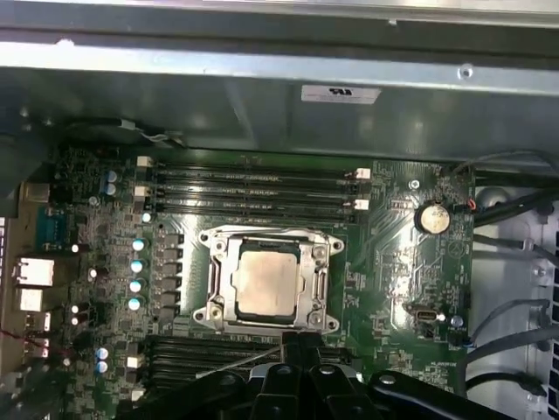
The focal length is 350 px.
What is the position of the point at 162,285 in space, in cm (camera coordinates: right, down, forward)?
(-8.1, 5.0, 24.3)

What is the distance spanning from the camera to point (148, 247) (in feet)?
0.820

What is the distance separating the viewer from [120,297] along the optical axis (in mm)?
250

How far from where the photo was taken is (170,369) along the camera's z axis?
0.802ft

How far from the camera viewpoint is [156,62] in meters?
0.100

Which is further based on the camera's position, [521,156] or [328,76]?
[521,156]

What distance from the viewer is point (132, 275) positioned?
250 mm

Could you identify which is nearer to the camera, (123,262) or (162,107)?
(162,107)

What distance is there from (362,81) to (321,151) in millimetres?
144

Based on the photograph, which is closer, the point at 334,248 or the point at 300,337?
the point at 300,337

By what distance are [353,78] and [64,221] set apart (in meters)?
0.238

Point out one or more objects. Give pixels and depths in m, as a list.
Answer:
- coin battery (431,217): 0.241 m
- cpu (266,283): 0.240 m
- open metal-framed socket (217,289): 0.243 m

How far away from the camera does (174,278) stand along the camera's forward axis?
0.803 ft

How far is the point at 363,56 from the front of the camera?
9.9cm

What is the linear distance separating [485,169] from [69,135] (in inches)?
11.58

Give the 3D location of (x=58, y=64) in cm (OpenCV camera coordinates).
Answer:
(-6.4, -4.4, 10.0)

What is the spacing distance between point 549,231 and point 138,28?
0.297 m

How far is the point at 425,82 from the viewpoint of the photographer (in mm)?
99
